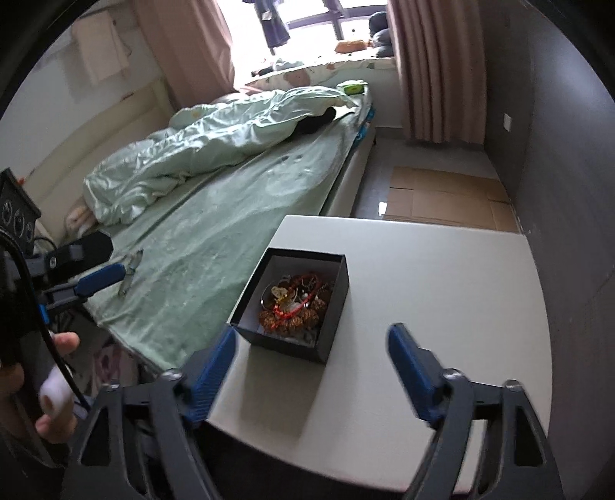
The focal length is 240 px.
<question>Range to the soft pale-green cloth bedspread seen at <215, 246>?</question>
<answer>429 mm.</answer>
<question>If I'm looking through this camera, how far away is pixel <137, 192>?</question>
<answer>712 mm.</answer>
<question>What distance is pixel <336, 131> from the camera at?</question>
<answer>727 mm.</answer>
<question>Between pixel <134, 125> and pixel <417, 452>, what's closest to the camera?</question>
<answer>Pixel <417, 452>.</answer>
